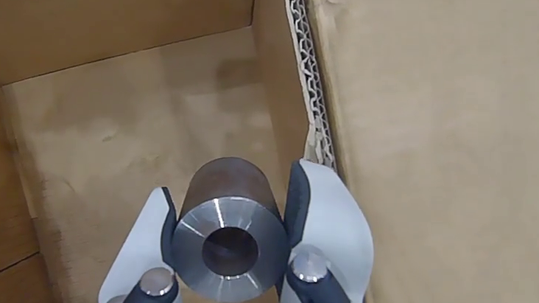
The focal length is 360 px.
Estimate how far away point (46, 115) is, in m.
0.295
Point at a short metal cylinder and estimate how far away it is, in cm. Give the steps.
Position in the image: (228, 239)
Endpoints: (174, 230), (285, 230)
Apparent size = 285 − 174 = 111 px
Actual size ≈ 3.2 cm
Distance = focal length × actual size ÷ apparent size = 360 × 3.2 ÷ 111 = 10.4 cm
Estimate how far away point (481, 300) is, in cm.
13.4
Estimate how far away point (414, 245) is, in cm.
13.7
